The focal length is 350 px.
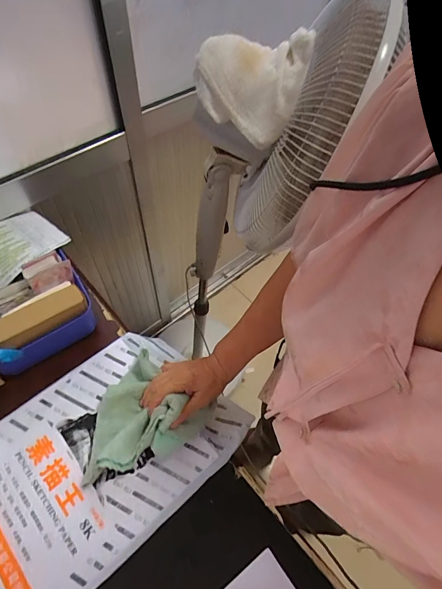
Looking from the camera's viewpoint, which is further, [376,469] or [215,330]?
[215,330]

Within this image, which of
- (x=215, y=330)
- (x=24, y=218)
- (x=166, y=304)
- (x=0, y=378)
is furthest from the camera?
(x=215, y=330)

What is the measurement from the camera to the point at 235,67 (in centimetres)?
51.1

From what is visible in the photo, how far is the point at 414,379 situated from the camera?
0.232m

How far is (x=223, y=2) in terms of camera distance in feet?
2.846

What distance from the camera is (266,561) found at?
471mm

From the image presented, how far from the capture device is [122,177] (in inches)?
32.80

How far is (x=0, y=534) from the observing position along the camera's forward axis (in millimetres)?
460

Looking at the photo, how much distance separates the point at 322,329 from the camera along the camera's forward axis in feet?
0.944

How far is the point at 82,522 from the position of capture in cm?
47.3

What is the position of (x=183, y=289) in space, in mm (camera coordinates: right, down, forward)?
(-150, -19, 1417)

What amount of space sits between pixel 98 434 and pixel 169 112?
676 mm

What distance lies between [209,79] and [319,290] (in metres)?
0.386

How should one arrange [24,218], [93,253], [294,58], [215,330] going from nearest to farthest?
[294,58], [24,218], [93,253], [215,330]

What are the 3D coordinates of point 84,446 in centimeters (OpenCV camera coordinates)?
(-20.4, 22.8, 52.6)

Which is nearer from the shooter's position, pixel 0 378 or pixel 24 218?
pixel 0 378

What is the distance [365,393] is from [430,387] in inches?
1.83

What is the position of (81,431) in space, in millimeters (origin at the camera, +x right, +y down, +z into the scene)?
(-213, 211, 538)

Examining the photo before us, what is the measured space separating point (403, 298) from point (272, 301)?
0.273 metres

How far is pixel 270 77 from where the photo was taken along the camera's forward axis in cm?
50.9

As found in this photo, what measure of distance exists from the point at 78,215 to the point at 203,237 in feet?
1.093

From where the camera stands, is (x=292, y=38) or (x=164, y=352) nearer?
(x=292, y=38)

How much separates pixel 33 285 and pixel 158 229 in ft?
1.926
